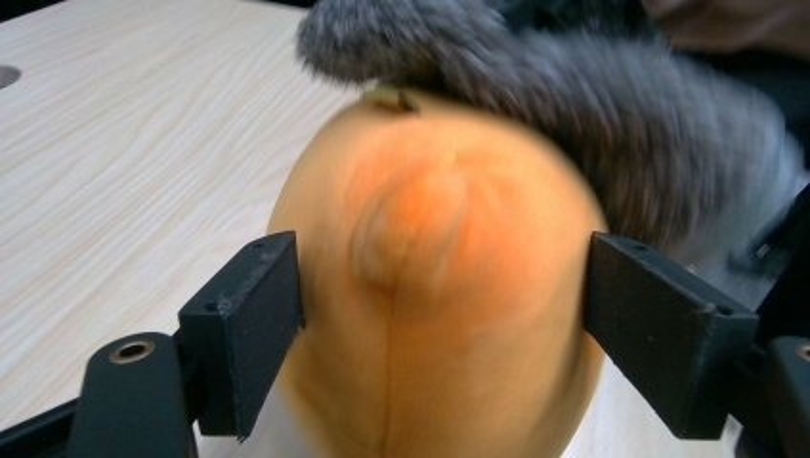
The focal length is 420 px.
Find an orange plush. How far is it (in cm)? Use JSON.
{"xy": [436, 205], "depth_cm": 7.9}
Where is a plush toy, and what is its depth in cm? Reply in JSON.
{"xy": [532, 138], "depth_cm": 9.7}
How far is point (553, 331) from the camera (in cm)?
8.6
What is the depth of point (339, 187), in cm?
9.1
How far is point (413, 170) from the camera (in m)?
0.085
